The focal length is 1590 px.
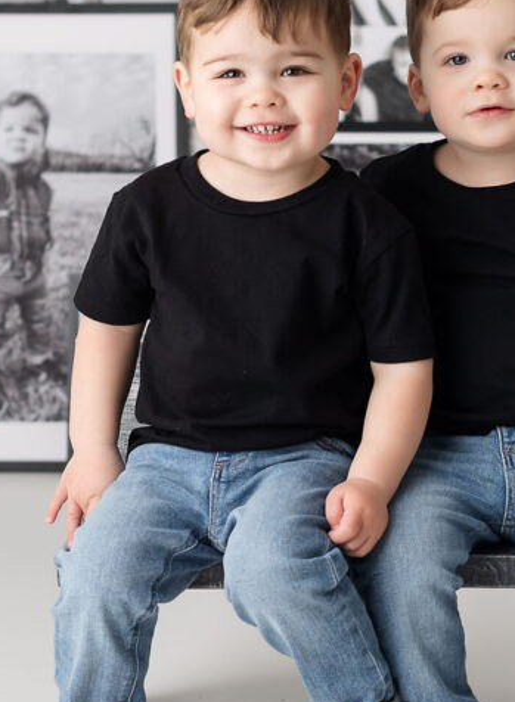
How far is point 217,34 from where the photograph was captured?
60.0 inches

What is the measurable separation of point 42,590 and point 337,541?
0.78 metres

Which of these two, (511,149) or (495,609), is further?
(495,609)

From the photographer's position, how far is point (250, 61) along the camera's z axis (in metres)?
1.52

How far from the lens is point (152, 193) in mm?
1607

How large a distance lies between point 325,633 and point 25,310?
1377mm

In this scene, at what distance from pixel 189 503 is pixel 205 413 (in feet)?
0.29

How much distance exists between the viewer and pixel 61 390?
2.75 m

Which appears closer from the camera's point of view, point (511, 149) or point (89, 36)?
point (511, 149)

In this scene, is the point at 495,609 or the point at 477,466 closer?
the point at 477,466

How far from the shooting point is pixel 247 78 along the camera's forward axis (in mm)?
1520

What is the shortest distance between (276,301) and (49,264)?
124 cm

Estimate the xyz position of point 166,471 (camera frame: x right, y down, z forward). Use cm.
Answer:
(-9, 12, 158)

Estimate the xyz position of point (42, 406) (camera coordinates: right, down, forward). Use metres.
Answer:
(-0.37, 0.09, 2.76)

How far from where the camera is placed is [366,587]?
1.54m

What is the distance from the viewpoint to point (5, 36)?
105 inches

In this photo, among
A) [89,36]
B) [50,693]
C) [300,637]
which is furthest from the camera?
[89,36]

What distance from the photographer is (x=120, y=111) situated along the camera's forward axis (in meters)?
2.68

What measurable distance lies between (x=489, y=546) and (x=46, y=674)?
0.58 metres

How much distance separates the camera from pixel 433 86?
5.27ft

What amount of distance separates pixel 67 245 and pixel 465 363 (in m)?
1.23

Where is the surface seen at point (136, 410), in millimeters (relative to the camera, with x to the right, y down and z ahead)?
(-124, 61, 1662)

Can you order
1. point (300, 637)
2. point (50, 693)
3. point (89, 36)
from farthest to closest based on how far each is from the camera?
1. point (89, 36)
2. point (50, 693)
3. point (300, 637)
